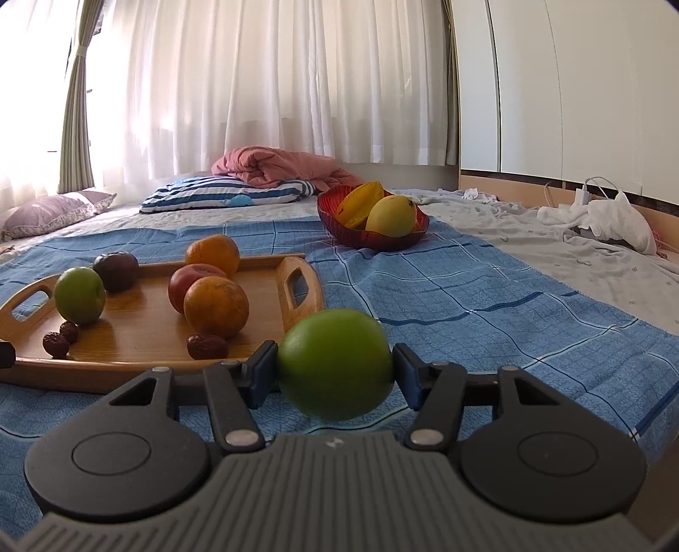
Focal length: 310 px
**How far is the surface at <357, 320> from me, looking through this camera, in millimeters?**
124

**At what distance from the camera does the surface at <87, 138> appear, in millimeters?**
1268

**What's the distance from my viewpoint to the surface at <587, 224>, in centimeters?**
57.6

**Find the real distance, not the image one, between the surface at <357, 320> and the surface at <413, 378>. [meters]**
0.036

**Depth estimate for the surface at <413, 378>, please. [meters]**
0.096

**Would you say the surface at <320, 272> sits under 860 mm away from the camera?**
yes

